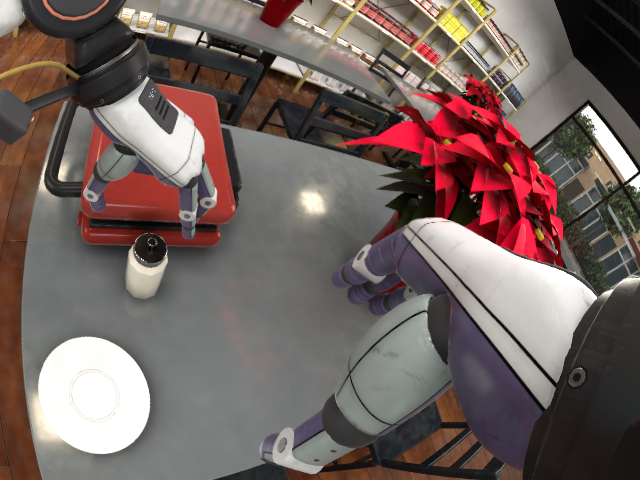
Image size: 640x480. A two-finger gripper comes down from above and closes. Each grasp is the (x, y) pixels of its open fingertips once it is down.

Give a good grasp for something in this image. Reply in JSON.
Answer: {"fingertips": [[124, 249], [171, 263]]}

